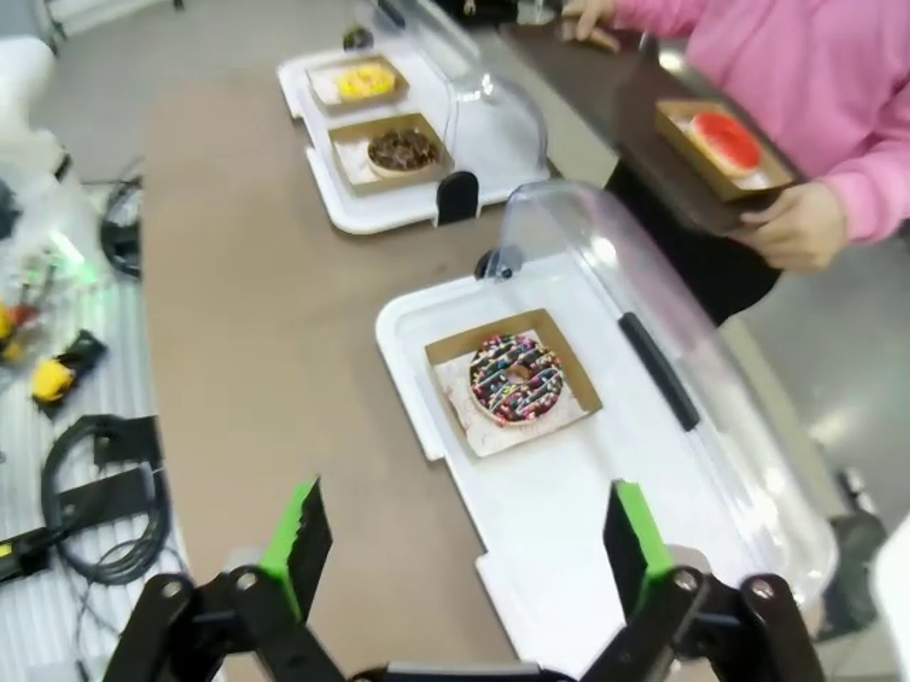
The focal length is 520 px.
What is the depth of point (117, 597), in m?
0.50
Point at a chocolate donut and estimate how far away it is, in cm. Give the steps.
Position in the image: (516, 372)
Edges: (482, 346), (548, 411)
Span in the image = √((548 − 482)² + (411 − 346)²) = 93 px
Actual span ≈ 9.2 cm
Distance = focal length × actual span ÷ span in the image = 520 × 9.2 ÷ 93 = 51.4 cm
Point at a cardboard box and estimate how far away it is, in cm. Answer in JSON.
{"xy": [772, 176], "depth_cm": 47.5}
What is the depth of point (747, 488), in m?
0.30
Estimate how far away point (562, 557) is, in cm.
44.9
